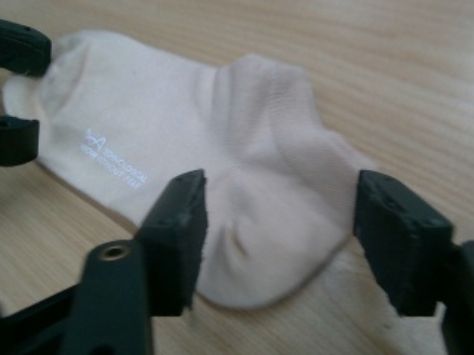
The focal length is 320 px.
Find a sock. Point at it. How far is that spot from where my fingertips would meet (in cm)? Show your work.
Where the fingertips would meet: pixel (281, 196), depth: about 11.2 cm
Sock: pixel (148, 114), depth: about 15.2 cm
Ahead = object depth - fingertip depth = 15.2 - 11.2 = 4.0 cm
Right of the fingertips: about -5.9 cm
Down from the fingertips: about -3.6 cm
Total distance = sqrt(ahead^2 + right^2 + down^2) = sqrt(4.0^2 + (-5.9)^2 + (-3.6)^2) = 8.0 cm
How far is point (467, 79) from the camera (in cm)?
14.4
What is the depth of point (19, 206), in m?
0.14
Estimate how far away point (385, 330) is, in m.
0.10
